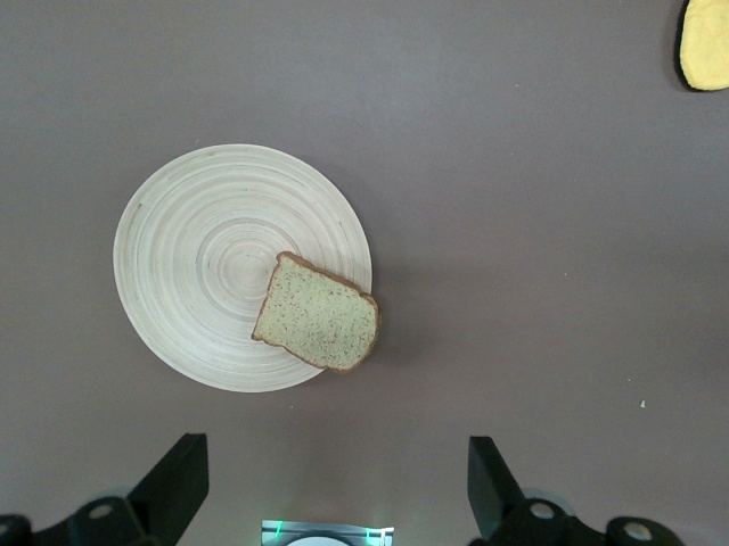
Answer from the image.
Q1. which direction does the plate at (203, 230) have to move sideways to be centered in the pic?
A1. right

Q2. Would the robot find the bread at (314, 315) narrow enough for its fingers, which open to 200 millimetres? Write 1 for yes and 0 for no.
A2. 1

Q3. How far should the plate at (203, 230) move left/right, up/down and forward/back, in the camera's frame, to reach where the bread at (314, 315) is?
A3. right by 134 millimetres, then down by 101 millimetres, then back by 6 millimetres

